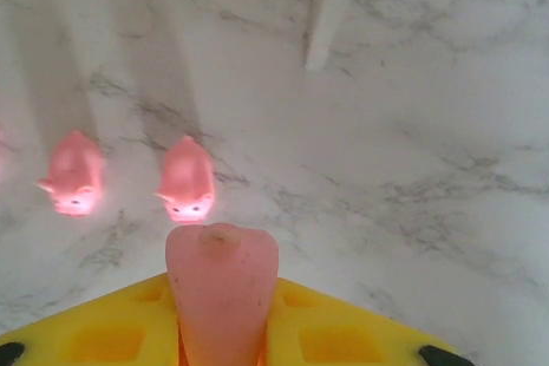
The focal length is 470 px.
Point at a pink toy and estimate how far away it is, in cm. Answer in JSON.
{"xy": [73, 182], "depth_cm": 26.4}
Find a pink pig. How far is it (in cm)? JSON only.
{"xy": [187, 190], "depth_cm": 25.9}
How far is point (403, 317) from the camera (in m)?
0.26
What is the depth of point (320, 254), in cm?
27.0
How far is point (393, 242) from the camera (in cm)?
26.9
